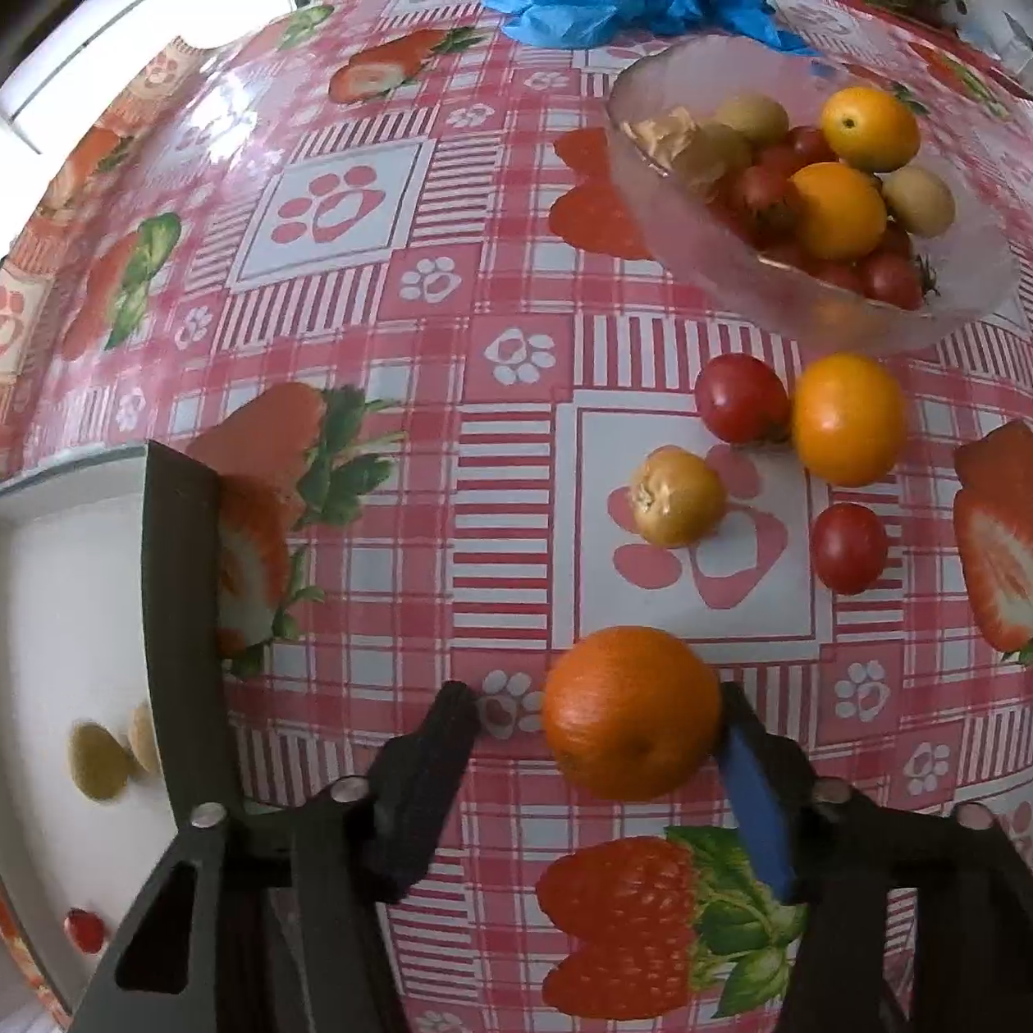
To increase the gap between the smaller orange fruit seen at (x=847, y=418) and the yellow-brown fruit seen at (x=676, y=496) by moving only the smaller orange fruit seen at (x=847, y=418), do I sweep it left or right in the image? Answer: Right
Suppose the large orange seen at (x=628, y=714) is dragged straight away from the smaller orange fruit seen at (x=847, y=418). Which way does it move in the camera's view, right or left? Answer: Left
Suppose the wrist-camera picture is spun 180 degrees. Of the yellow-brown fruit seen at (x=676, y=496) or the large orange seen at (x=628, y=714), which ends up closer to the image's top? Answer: The large orange
